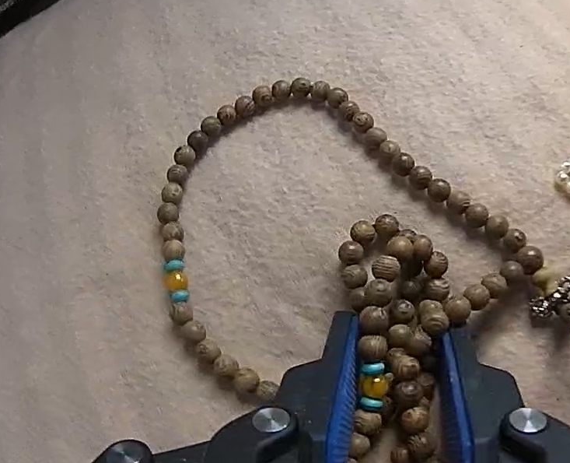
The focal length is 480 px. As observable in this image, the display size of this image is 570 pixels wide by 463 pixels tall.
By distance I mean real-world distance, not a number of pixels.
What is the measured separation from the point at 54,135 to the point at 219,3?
0.084 metres

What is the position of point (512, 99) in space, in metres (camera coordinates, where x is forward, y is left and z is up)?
(0.141, -0.074, 0.044)

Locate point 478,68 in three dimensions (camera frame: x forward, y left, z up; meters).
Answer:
(0.149, -0.065, 0.057)

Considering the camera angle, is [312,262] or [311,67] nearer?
[312,262]

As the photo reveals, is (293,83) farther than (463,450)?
Yes

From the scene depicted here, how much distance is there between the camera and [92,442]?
121 mm

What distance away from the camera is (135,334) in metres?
0.132

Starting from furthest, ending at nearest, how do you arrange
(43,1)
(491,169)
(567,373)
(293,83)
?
(43,1), (293,83), (491,169), (567,373)

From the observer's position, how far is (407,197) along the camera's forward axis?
134 mm

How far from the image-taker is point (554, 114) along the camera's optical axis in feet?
0.448

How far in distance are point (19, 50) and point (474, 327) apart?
0.746 ft

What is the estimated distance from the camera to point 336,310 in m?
0.121

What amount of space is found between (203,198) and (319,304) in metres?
0.048

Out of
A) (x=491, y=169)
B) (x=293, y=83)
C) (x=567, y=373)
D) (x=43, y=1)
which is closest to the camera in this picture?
(x=567, y=373)

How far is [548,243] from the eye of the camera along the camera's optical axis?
0.396ft

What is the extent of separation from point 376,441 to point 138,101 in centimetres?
13.7

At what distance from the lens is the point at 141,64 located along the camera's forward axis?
17.4 cm

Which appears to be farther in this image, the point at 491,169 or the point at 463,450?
the point at 491,169

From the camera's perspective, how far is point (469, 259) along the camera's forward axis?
12.3 cm

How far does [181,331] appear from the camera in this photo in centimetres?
13.0

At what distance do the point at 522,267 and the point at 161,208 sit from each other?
4.15 inches

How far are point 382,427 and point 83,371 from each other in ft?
0.284

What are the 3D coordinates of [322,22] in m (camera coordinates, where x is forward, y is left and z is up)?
(0.168, -0.011, 0.078)
